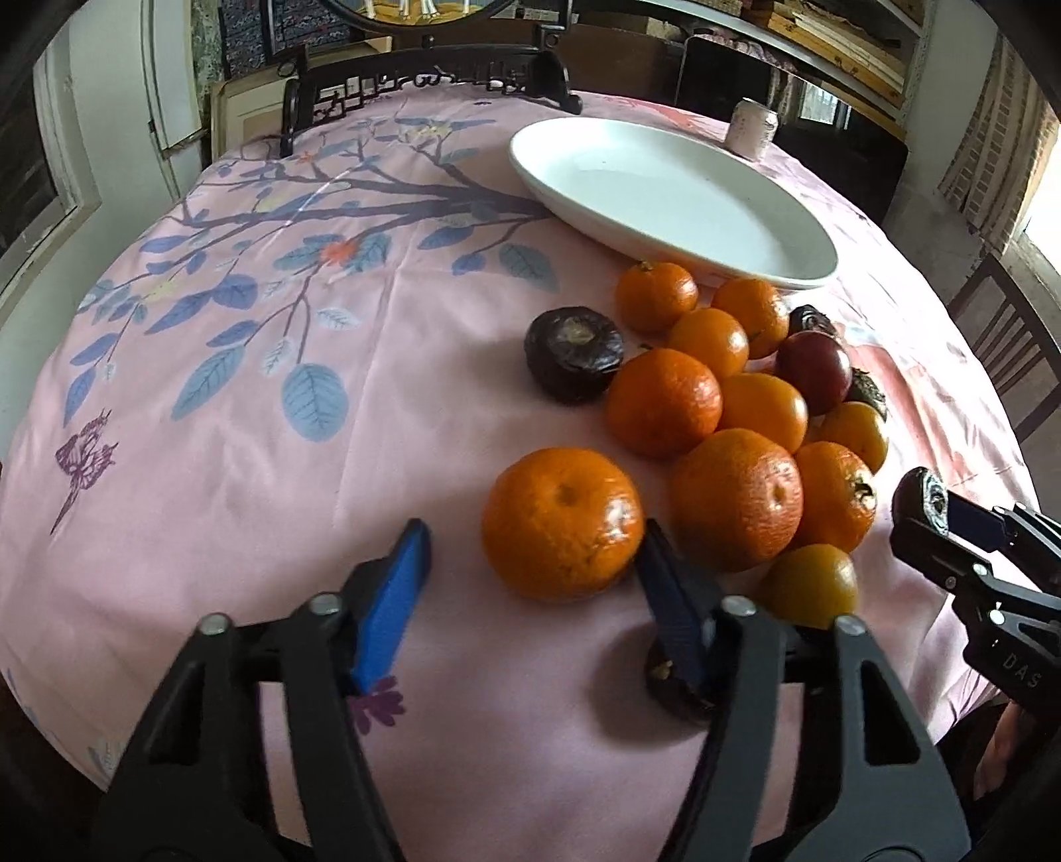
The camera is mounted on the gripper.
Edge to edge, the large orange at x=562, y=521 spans 1.7 in.
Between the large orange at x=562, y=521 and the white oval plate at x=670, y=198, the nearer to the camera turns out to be the large orange.
